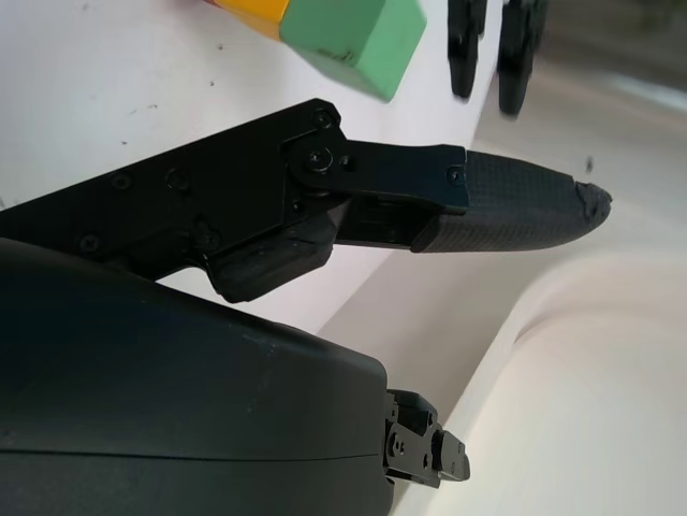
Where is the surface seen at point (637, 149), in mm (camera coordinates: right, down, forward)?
(838, -321, 1229)

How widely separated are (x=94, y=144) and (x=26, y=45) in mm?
63

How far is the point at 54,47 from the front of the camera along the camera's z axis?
0.712ft

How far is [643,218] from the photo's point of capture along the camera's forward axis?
105.2 cm

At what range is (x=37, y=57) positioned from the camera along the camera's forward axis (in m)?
0.213

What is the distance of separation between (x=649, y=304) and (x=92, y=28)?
1.104 meters

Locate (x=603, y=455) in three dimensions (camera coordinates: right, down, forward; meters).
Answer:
(0.455, 0.354, 0.755)

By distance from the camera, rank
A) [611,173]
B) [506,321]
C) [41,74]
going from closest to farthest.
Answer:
[41,74] → [506,321] → [611,173]

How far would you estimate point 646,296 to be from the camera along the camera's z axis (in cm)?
94.9

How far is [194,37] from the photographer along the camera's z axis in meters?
0.277

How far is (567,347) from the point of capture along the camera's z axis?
87.4cm

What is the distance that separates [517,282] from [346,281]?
0.399m

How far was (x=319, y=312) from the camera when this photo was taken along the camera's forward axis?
76.0 centimetres

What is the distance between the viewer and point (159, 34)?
0.257m

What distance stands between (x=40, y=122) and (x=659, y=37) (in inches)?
82.34

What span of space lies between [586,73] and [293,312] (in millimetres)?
1438

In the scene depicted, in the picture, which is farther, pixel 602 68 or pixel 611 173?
pixel 602 68

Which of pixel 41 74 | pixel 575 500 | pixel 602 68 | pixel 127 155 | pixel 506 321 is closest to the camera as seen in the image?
pixel 41 74

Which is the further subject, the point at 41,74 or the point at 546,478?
the point at 546,478

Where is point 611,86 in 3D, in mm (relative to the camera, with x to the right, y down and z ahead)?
(895, -595, 1443)

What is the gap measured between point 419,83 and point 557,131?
83.5 cm

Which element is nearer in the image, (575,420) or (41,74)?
(41,74)

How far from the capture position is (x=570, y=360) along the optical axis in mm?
857
